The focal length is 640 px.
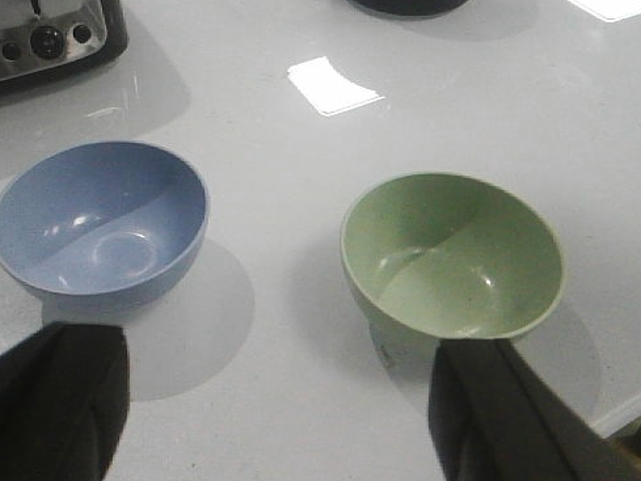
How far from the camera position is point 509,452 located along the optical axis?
0.274 feet

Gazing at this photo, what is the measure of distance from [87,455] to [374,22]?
623 millimetres

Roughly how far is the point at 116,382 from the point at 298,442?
271mm

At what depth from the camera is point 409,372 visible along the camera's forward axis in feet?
1.28

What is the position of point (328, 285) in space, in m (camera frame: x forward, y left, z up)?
(0.430, -0.005, -0.030)

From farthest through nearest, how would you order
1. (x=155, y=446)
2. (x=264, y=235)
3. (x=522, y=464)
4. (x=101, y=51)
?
1. (x=101, y=51)
2. (x=264, y=235)
3. (x=155, y=446)
4. (x=522, y=464)

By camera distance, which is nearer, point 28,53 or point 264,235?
point 264,235

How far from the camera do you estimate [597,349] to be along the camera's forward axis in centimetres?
41.1

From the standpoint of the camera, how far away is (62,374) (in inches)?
3.74

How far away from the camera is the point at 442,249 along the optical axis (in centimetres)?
44.0

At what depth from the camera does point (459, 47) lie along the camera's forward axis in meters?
0.63

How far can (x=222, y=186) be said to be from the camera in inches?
19.13

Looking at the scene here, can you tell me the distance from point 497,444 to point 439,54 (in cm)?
58.1

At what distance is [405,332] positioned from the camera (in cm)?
35.4

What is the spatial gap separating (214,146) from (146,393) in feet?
0.73

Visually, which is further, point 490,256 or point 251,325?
point 490,256

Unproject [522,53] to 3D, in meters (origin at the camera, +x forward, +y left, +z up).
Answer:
(0.626, -0.193, 0.180)

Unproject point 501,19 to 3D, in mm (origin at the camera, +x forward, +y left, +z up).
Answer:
(667, -185, 227)

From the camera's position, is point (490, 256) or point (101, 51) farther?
point (101, 51)

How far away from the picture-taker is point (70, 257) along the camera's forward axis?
16.68 inches

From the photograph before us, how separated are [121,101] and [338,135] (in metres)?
0.19

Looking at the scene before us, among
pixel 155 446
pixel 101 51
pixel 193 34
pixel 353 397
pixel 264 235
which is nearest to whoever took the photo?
pixel 155 446

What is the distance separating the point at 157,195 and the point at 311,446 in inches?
7.87
